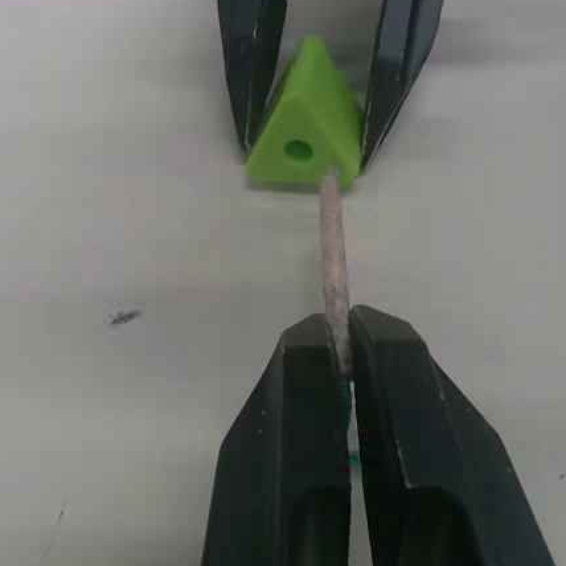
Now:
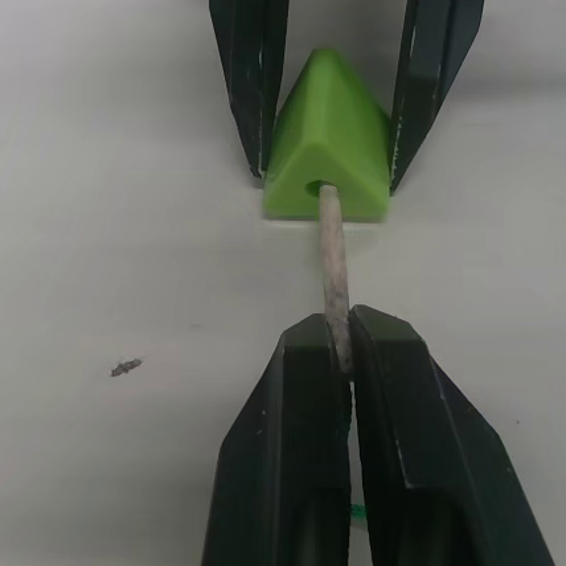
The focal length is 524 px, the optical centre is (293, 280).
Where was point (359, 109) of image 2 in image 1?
[338, 100]
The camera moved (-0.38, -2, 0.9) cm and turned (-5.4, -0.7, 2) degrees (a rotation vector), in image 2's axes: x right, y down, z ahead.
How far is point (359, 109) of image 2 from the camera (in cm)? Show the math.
Same point in image 1: (338, 100)
Lens distortion: small
Corrected for the turn = (338, 100) rotated by (5.4, 0.7, -2) degrees = (339, 41)
Disparity in y = 41 - 109 = -68 px
Pixels from centre = 41 - 280 = -239 px
Depth = (focal length * move down - pixels from centre * move ahead) / disparity = (524 * (-2) - (-239) * 0.9) / (-68) = (-1048 - (-215.1)) / (-68) = -832.9 / (-68) = 12.2 cm
